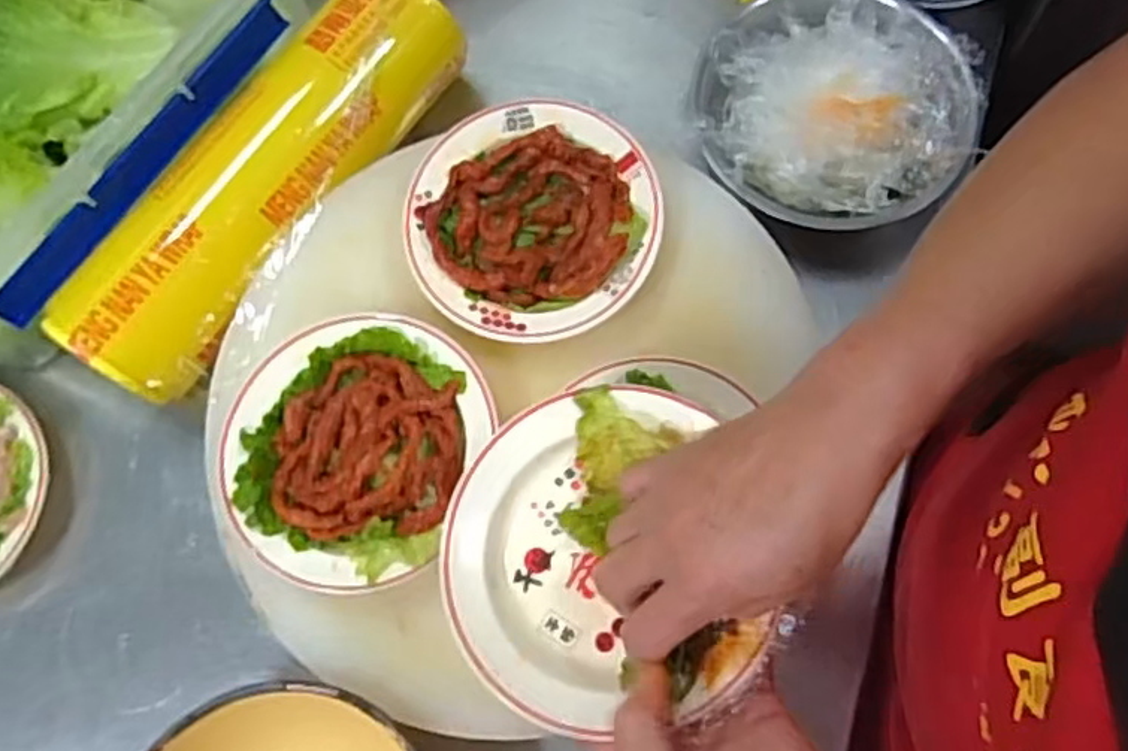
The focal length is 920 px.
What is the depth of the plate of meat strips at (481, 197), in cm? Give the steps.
Endpoints: (403, 222), (664, 222)
Actual size ~ 16.6 cm
Size in the image = 664 - 403 = 261 px
Depth = focal length * actual size / size in the image = 920 * 16.6 / 261 = 58.5 cm
